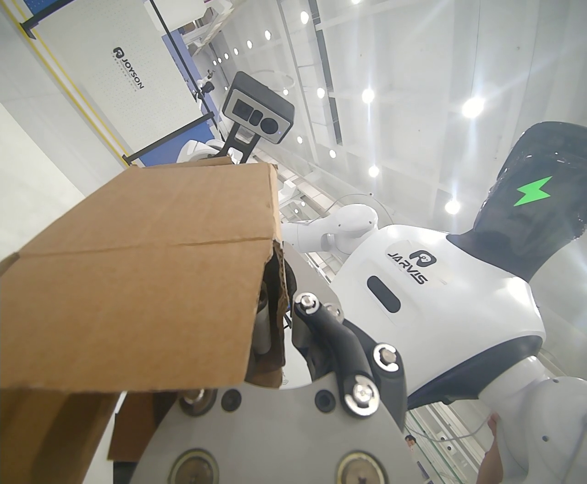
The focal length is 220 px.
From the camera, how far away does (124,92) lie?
2.173 meters

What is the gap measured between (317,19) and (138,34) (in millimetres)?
3820

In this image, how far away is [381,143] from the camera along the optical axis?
179.60 inches

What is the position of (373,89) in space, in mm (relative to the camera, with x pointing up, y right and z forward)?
(3007, 1797, 4072)

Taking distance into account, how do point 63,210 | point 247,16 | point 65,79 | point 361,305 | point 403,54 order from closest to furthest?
1. point 361,305
2. point 63,210
3. point 65,79
4. point 403,54
5. point 247,16

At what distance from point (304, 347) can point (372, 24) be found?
527.8 cm

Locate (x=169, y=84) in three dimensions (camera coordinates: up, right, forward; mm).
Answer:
(1736, -1190, 2252)

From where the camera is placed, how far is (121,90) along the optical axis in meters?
2.152

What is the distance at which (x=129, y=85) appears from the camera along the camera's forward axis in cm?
214.3

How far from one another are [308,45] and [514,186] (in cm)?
578.2

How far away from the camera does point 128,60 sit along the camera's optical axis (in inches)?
79.48

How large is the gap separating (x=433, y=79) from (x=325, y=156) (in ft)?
9.823

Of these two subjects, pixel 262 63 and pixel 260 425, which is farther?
pixel 262 63

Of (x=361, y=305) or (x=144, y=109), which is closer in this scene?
(x=361, y=305)

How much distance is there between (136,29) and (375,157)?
4590 mm

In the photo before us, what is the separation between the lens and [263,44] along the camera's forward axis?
520.0cm

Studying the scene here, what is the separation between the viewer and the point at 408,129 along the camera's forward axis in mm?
4011

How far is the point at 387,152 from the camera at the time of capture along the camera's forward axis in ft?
15.024

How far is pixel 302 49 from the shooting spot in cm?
454.4

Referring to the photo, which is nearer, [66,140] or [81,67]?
[66,140]

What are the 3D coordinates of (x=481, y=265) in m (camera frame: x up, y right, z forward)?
(-0.028, 0.296, 0.308)

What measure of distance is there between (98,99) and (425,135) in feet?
15.992

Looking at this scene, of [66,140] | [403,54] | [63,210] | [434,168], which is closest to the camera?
[63,210]
